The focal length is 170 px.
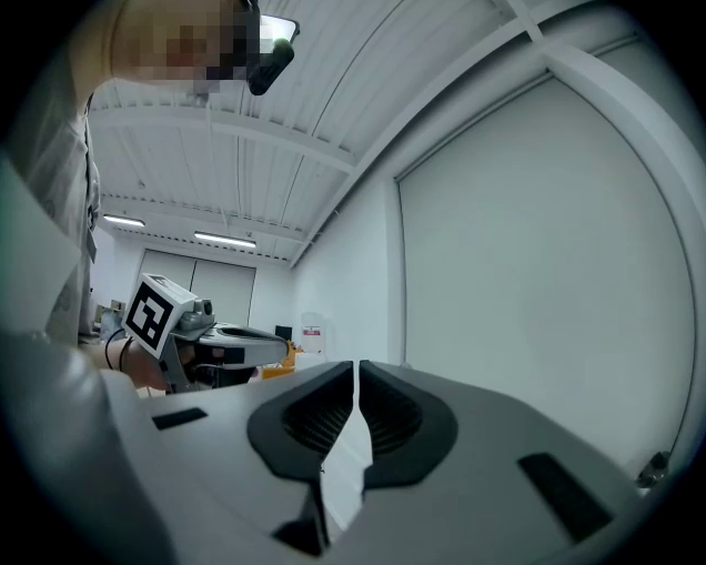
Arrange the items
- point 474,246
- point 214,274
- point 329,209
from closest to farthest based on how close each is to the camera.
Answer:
point 474,246 → point 329,209 → point 214,274

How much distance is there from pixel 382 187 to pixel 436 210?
0.577 metres

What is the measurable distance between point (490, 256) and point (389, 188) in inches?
40.98

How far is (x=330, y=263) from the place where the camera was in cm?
219.0

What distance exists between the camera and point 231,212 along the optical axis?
242.3 cm

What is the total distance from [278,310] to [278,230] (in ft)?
7.742

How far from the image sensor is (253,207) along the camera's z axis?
92.22 inches

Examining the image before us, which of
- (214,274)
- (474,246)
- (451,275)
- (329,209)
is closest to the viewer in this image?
(474,246)

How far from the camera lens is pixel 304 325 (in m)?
1.800

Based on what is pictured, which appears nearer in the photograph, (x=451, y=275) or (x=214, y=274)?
(x=451, y=275)

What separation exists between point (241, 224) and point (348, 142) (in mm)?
2344

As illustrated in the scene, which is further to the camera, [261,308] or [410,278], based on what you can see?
[261,308]

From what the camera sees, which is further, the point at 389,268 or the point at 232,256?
the point at 232,256

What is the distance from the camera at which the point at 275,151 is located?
1446mm

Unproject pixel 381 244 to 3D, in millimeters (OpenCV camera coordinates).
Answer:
(217, -289, 1257)

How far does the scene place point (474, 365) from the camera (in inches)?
26.46

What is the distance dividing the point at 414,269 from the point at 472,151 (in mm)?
918

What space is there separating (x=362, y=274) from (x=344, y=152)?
1.262 meters

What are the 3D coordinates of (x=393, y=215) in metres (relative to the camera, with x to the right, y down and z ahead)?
(0.331, -0.546, 1.301)

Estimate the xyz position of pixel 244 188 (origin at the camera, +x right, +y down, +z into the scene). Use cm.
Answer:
(-151.0, -131.3, 192.4)

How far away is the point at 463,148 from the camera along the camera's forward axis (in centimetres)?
85.5

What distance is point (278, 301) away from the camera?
14.513 feet

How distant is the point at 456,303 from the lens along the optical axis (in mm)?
828
